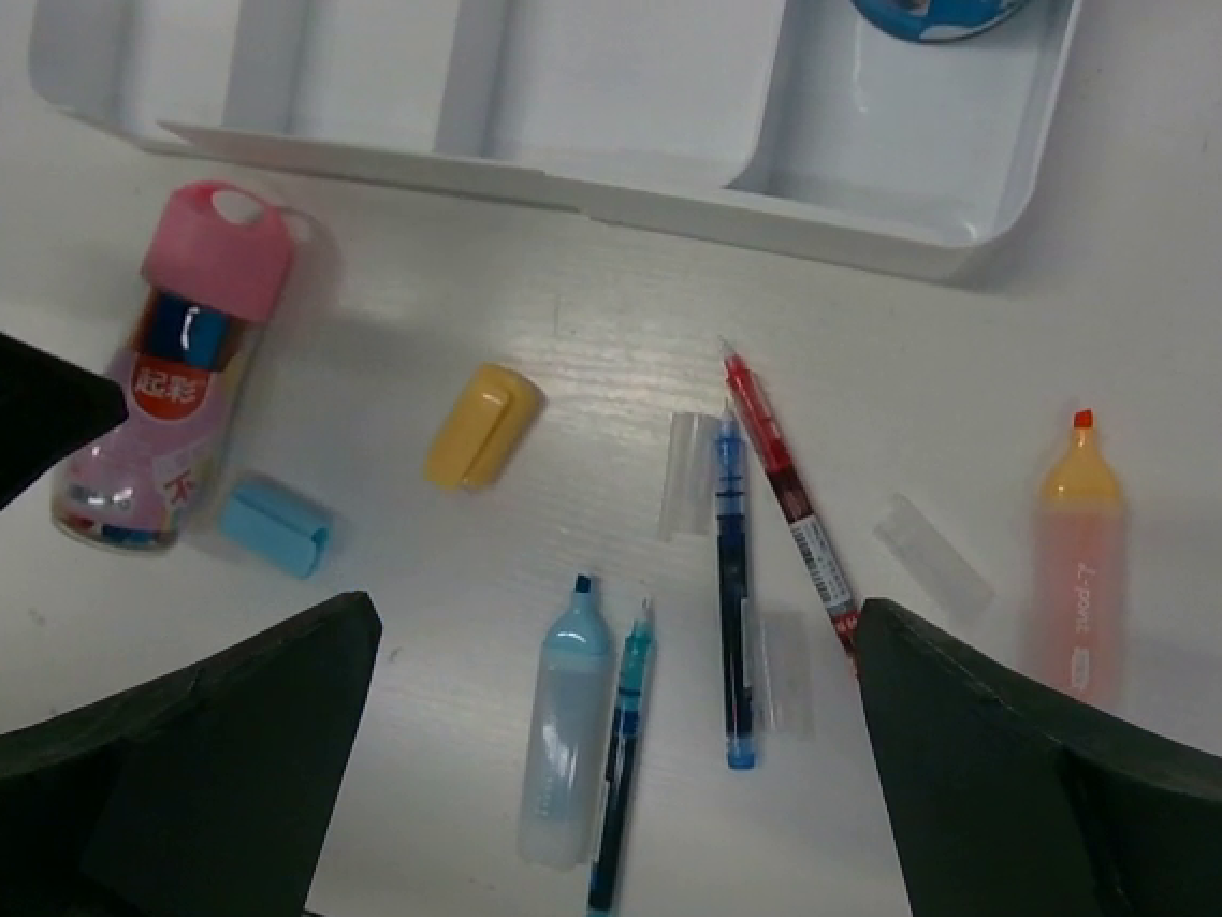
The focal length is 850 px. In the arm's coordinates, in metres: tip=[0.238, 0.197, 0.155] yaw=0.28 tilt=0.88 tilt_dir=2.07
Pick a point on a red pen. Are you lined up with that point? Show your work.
Red pen: pixel (819, 557)
Spot straight below the gripper: (729, 562)
Error right in the picture: about 0.029 m
Error up in the picture: about 0.002 m
Picture right, in the arm's axes = (cos(yaw), sin(yaw)) = (cos(0.28), sin(0.28)) = (0.961, 0.276)
Picture up, in the arm's axes = (-sin(yaw), cos(yaw)) = (-0.276, 0.961)
Move = error right * picture right + error up * picture up = 0.029 * (0.961, 0.276) + 0.002 * (-0.276, 0.961) = (0.027, 0.010) m
New position = tip + move = (0.238, 0.197) + (0.027, 0.010) = (0.265, 0.207) m
Distance to move = sqrt(0.027^2 + 0.010^2) = 0.029 m
Lined up (within 0.02 m)? 0.029 >= 0.02, so no
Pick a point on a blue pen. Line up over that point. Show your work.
Blue pen: pixel (621, 757)
Spot straight below the gripper: (729, 562)
Error right in the picture: about -0.037 m
Error up in the picture: about -0.067 m
Picture right, in the arm's axes = (cos(yaw), sin(yaw)) = (cos(0.28), sin(0.28)) = (0.961, 0.276)
Picture up, in the arm's axes = (-sin(yaw), cos(yaw)) = (-0.276, 0.961)
Move = error right * picture right + error up * picture up = -0.037 * (0.961, 0.276) + (-0.067) * (-0.276, 0.961) = (-0.017, -0.075) m
New position = tip + move = (0.238, 0.197) + (-0.017, -0.075) = (0.221, 0.122) m
Distance to move = sqrt((-0.017)^2 + (-0.075)^2) = 0.077 m
Lined up before the move (within 0.02 m)? 0.077 >= 0.02, so no
